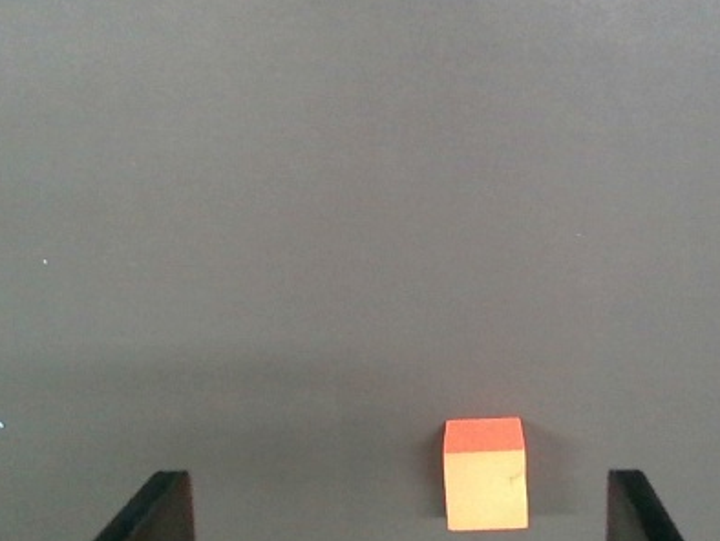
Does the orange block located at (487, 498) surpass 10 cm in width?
no
